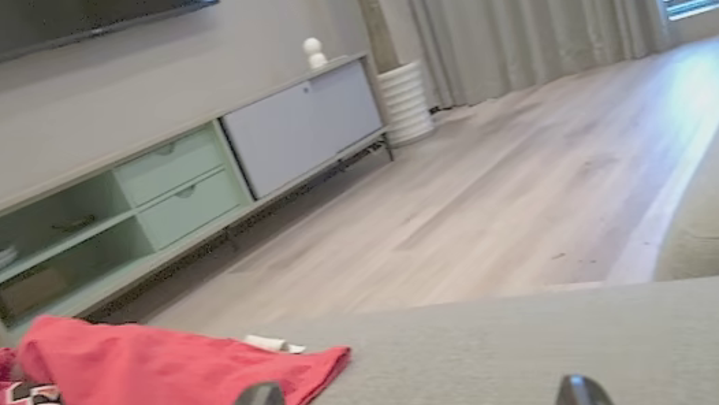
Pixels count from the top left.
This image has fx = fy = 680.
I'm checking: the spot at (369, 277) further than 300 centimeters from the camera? No.
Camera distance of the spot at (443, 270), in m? 1.667 meters.
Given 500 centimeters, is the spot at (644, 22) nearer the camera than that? Yes.
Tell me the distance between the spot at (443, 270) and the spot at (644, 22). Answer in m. 2.408 meters.
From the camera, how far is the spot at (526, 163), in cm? 234.6 centimeters.
